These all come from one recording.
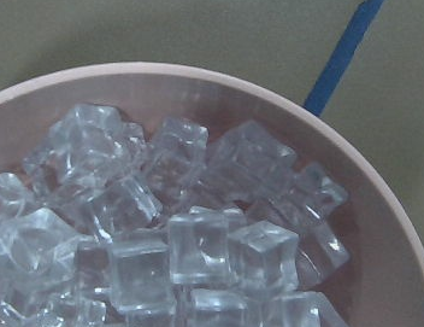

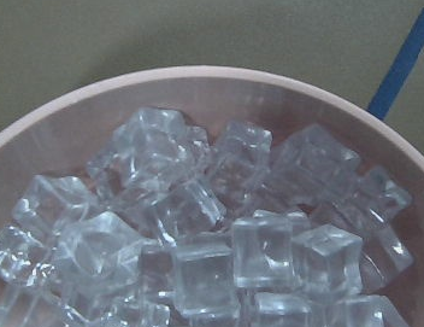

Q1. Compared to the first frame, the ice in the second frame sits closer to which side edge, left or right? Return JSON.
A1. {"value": "right"}

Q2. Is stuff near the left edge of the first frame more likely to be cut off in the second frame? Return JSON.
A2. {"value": "no"}

